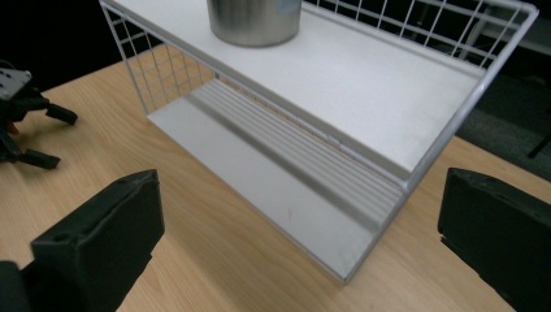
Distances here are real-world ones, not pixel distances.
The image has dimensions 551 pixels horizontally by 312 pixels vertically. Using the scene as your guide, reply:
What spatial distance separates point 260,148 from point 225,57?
0.725 feet

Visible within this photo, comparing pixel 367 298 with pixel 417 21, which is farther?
pixel 417 21

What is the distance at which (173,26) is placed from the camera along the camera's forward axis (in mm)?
281

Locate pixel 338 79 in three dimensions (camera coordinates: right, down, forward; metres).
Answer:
(0.052, -0.062, 0.232)

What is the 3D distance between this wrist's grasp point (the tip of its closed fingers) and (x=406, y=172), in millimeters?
96

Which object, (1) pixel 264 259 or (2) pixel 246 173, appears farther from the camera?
(2) pixel 246 173

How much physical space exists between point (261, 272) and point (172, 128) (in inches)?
11.16

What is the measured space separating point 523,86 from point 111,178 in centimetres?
239.8

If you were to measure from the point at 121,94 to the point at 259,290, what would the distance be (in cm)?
45.3

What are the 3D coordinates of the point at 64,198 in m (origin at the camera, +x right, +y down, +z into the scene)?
(-0.294, 0.059, 0.391)

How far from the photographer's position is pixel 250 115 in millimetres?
508

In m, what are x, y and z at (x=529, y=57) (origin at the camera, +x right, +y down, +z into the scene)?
(1.671, -0.643, 1.844)

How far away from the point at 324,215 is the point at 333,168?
0.278ft

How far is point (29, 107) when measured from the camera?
0.418 meters

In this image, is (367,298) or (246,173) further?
(246,173)

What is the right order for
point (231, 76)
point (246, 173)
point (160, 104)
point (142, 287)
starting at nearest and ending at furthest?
point (231, 76) < point (142, 287) < point (246, 173) < point (160, 104)

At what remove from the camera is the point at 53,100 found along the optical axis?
529 mm

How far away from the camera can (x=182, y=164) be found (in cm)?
43.6

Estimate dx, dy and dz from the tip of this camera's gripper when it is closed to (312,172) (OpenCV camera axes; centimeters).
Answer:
(4.8, 1.8, 31.3)

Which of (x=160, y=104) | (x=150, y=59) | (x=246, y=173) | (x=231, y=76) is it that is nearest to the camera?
(x=231, y=76)

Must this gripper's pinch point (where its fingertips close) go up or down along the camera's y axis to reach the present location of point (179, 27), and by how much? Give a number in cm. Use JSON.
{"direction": "up", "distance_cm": 13.3}

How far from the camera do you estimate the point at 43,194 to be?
39.3 centimetres

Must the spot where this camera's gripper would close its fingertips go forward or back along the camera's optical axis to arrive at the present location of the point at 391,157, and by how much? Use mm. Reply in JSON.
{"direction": "forward", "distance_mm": 67}

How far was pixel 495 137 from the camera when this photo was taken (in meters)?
1.507

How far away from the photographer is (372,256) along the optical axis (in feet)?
1.148

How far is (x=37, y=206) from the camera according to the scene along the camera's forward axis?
0.381 meters

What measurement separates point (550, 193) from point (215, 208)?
19.58 inches
